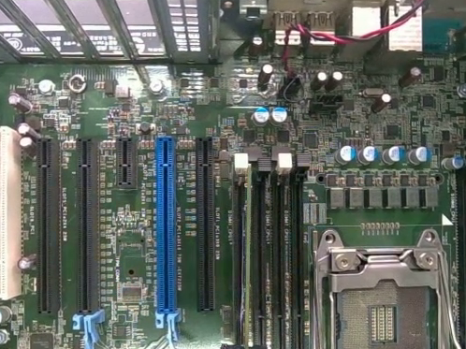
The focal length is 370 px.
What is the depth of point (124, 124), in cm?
19.8
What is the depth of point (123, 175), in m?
0.192
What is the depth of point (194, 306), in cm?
19.8
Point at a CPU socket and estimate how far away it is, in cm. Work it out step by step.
Position in the image: (385, 337)
Edges: (312, 323), (454, 323)
Span in the image = 454 - 312 = 142 px
Actual span: about 7.9 cm
Depth = focal length * actual span / span in the image = 370 * 7.9 / 142 = 20.6 cm
